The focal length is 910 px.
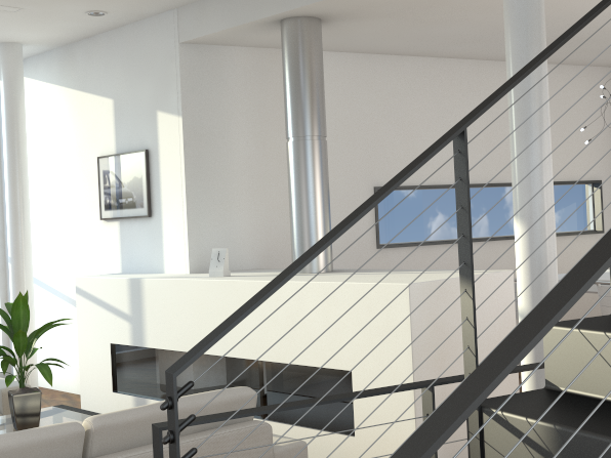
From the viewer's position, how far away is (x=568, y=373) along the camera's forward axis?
87.3 inches

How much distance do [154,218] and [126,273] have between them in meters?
0.48

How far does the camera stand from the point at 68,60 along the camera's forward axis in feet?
20.8

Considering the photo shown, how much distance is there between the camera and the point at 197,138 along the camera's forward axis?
17.8ft

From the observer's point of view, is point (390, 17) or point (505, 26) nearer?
point (505, 26)

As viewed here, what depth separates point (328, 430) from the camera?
4122mm

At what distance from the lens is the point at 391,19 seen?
4.94 m

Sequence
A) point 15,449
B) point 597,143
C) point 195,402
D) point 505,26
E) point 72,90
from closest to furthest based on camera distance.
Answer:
point 15,449 < point 195,402 < point 505,26 < point 72,90 < point 597,143

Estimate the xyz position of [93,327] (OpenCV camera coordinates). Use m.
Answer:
(-1.27, 0.59, 5.60)

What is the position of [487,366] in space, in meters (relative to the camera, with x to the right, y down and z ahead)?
(0.23, 0.17, 1.13)

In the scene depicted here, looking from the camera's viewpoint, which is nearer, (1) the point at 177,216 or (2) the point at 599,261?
(2) the point at 599,261

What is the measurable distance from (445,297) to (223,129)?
2148 mm

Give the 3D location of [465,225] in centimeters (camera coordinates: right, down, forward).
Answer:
(38, -1, 215)

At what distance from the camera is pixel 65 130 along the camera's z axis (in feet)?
21.0

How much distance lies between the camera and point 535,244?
3159 mm

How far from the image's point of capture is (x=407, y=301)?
3.73m

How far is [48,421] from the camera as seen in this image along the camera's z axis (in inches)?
164

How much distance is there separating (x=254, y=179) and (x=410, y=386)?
11.5 feet

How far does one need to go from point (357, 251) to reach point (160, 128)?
4.80 feet

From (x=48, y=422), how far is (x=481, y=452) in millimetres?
2540

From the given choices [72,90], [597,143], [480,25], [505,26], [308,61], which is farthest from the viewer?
[597,143]

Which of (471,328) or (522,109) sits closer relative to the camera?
(471,328)

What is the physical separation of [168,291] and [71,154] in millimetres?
1818
